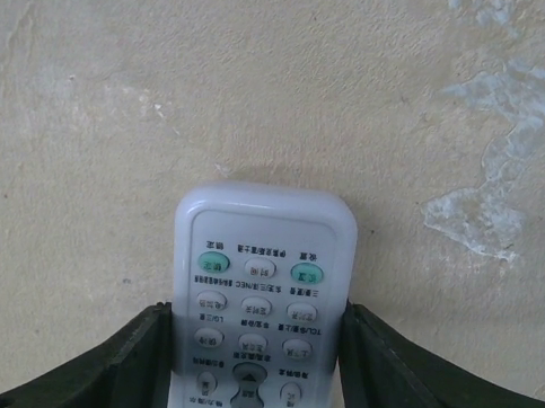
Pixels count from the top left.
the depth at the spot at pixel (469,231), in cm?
Somewhere near 15 centimetres.

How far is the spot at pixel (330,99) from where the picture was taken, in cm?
I'd estimate 15 centimetres.

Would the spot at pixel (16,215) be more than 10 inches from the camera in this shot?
No

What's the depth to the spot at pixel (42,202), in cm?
Maybe 16 centimetres.

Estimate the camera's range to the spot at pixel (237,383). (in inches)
Roughly 5 inches.

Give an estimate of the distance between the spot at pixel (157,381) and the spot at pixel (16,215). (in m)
Roughly 0.09 metres in a straight line.

